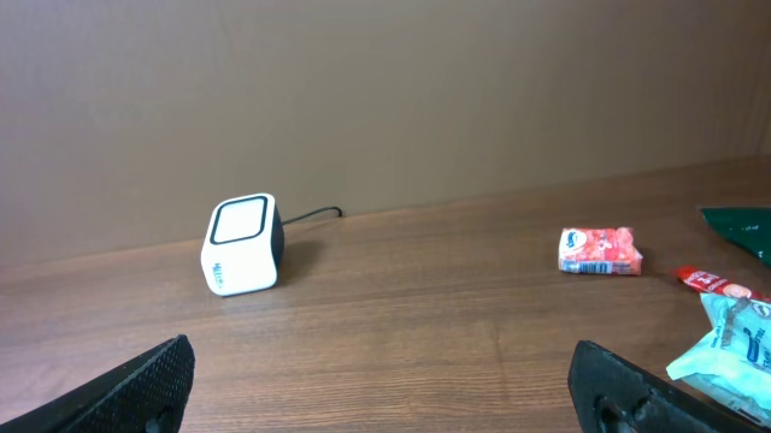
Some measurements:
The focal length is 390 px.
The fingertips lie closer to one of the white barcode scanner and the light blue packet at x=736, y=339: the light blue packet.
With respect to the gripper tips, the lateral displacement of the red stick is 30 cm to the right.
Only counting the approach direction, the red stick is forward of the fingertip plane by 22 cm.
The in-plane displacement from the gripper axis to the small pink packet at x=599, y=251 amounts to 22 cm to the right and 12 cm down.
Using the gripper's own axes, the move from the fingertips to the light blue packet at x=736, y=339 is 23 cm to the right, 11 cm down and 13 cm forward.
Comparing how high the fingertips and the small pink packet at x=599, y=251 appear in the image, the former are lower.
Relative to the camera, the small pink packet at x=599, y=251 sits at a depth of 39 cm.
